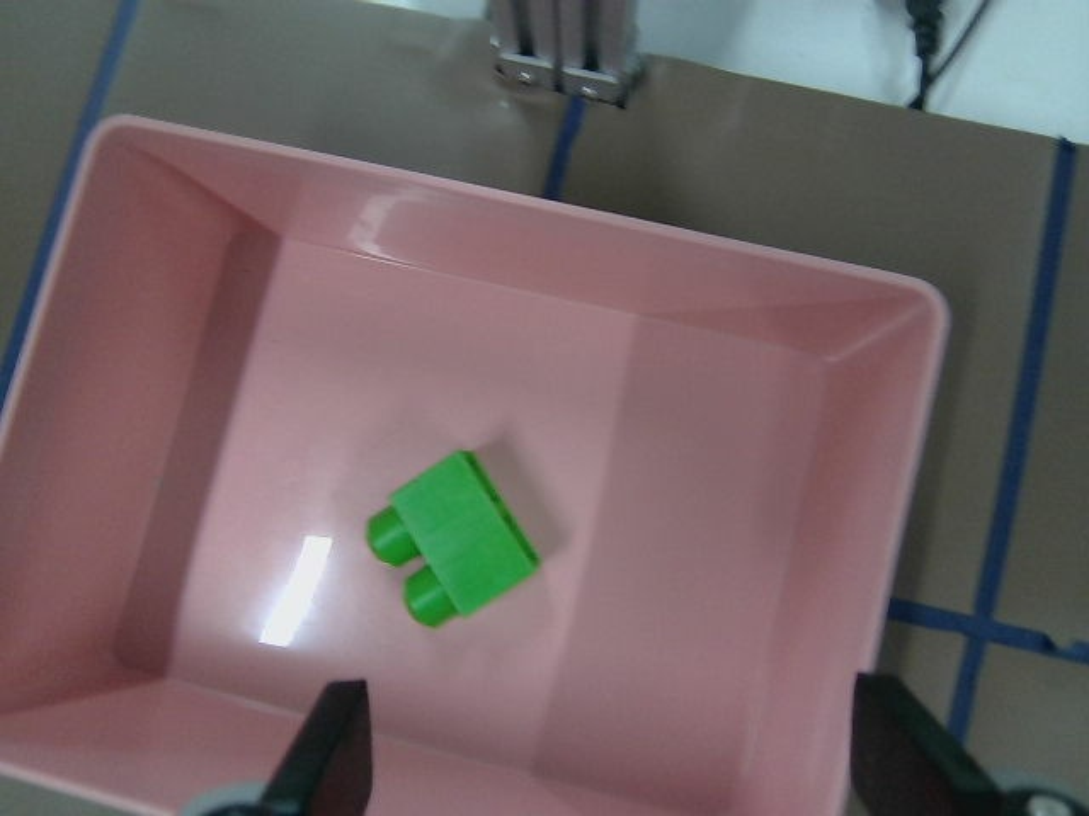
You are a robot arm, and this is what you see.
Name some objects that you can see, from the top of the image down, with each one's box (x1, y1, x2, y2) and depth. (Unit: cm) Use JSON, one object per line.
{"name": "pink plastic bin", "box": [0, 117, 946, 816], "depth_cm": 39.1}
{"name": "green toy block", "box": [368, 450, 539, 627], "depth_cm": 34.1}

